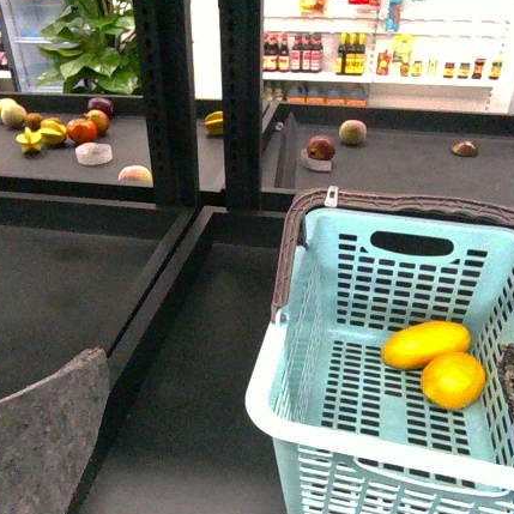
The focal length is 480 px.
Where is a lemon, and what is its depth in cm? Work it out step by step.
Pixel: (455, 374)
Endpoints: (432, 401), (475, 358)
Size in the image = sqrt((475 - 432)^2 + (401 - 358)^2) = 61 px
Real size: about 7.5 cm
Depth = focal length * real size / size in the image = 480 * 7.5 / 61 = 59.0 cm
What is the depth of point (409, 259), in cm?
64.5
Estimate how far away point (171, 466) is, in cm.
54.0
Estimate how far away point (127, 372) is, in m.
0.598
